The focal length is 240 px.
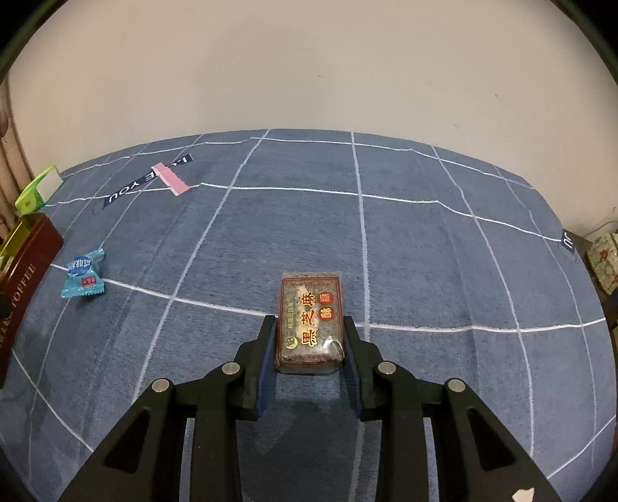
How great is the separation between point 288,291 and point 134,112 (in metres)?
0.482

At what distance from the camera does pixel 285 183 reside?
0.720 feet

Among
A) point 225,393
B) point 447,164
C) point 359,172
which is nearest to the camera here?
point 225,393

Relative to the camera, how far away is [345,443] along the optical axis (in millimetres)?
88

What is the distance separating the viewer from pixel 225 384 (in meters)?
0.067

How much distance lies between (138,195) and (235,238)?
6.57 inches

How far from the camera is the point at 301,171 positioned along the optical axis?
23.4cm

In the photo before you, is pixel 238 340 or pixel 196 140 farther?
pixel 196 140

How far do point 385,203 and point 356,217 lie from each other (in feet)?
0.118

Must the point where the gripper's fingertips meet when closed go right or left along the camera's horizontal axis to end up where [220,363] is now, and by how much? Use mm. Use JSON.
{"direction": "left", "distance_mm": 48}

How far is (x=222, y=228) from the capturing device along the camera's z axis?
181 mm

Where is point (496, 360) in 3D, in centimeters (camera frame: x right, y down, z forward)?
(12.1, 6.3, 10.7)

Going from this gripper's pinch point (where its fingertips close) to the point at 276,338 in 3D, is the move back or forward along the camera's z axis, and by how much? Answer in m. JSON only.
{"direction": "back", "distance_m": 0.026}

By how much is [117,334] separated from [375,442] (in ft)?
0.557

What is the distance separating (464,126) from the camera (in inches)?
10.37

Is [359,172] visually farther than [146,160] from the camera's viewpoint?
No

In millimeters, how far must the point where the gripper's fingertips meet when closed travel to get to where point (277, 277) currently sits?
40

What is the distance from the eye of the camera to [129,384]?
0.324 feet

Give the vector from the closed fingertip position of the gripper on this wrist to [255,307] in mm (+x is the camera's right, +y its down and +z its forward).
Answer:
(-33, -10, 8)

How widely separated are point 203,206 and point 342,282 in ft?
0.471

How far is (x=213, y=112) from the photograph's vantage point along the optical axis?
0.310 metres

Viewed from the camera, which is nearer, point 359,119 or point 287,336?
point 287,336

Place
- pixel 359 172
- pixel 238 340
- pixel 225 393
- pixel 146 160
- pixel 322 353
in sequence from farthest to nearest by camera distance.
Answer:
pixel 146 160 → pixel 359 172 → pixel 238 340 → pixel 322 353 → pixel 225 393

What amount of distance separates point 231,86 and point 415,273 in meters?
0.357

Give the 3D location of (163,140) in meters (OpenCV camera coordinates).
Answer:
(-0.270, -0.227, 0.342)

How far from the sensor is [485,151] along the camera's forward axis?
280 mm

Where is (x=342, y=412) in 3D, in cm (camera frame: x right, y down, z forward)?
(1.7, 7.4, 9.9)
